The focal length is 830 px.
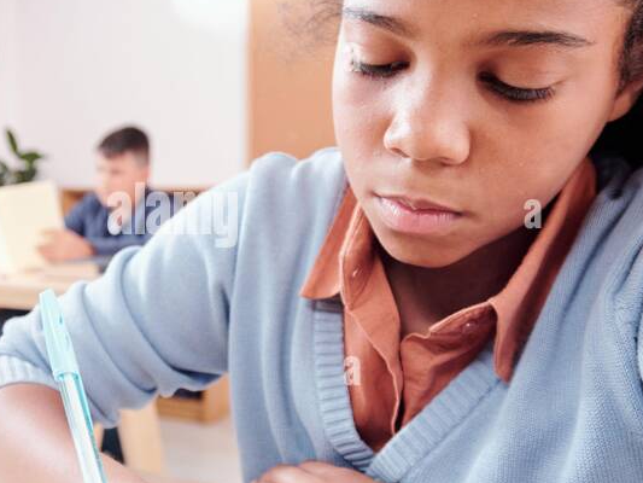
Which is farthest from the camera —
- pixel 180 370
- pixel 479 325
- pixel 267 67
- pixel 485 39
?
pixel 267 67

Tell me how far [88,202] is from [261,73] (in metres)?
1.02

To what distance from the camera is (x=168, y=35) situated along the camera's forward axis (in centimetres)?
403

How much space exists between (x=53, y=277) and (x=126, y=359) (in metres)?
1.64

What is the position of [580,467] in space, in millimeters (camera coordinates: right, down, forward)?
(190, 171, 661)

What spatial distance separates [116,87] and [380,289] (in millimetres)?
3651

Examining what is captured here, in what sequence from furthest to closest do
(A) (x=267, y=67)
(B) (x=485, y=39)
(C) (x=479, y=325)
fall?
1. (A) (x=267, y=67)
2. (C) (x=479, y=325)
3. (B) (x=485, y=39)

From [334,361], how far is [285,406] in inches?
3.1

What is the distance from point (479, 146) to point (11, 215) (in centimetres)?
196

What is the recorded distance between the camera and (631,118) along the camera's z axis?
2.57ft

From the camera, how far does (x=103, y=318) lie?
79 centimetres

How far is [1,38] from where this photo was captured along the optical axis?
13.6 feet

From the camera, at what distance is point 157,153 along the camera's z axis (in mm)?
4019

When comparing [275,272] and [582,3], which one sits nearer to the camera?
[582,3]

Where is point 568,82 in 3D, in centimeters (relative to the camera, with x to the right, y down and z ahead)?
(16, -11, 61)

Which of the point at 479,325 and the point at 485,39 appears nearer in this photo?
the point at 485,39

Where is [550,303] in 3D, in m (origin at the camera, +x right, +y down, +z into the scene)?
(0.17, 0.05, 0.69)

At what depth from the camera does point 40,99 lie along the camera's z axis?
424 cm

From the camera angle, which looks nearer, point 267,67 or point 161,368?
point 161,368

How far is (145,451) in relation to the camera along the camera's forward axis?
2.28 meters

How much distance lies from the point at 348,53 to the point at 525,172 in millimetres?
157

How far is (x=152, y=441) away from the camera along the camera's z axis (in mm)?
2304

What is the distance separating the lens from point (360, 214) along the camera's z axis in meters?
0.75
